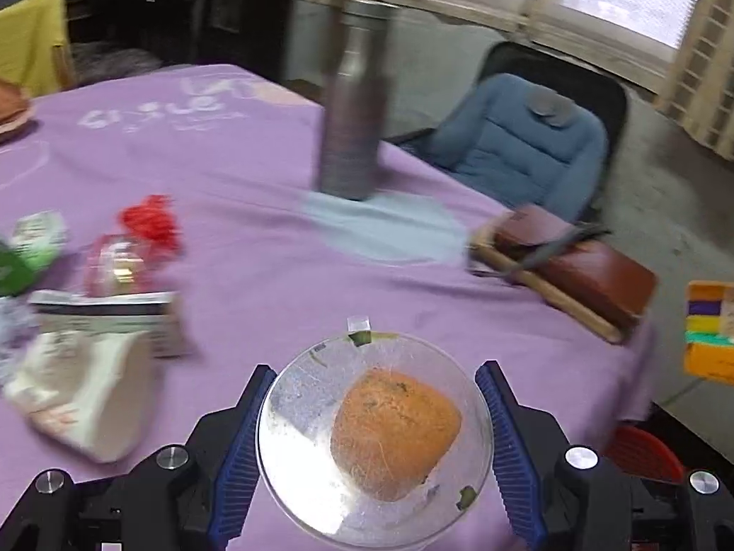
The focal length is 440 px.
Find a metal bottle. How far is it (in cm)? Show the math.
Pixel: (353, 108)
Edges: (322, 96), (388, 103)
Span in the image = √((388 − 322)² + (103 − 96)²) = 66 px
True span ≈ 6.7 cm
Depth = focal length × true span ÷ span in the image = 440 × 6.7 ÷ 66 = 44.7 cm
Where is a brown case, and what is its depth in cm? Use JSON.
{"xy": [576, 263], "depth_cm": 34.7}
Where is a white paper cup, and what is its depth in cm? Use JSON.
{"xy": [88, 401], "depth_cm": 18.2}
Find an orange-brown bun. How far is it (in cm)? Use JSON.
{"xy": [396, 433], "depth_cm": 9.8}
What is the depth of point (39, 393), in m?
0.187
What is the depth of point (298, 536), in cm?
18.4
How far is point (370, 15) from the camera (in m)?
0.365
